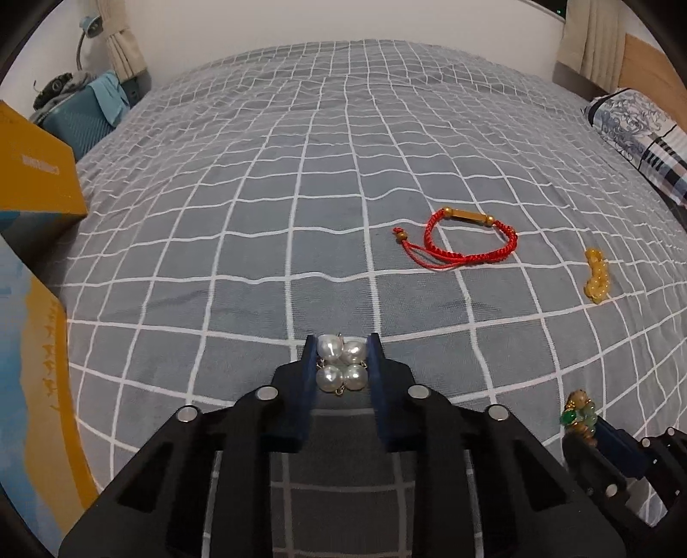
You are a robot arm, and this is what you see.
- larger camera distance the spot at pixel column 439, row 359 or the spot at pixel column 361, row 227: spot at pixel column 361, row 227
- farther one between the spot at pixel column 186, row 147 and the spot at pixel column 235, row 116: spot at pixel column 235, row 116
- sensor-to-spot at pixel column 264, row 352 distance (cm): 12.3
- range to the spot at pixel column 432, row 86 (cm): 47.1
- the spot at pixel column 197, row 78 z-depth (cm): 58.3
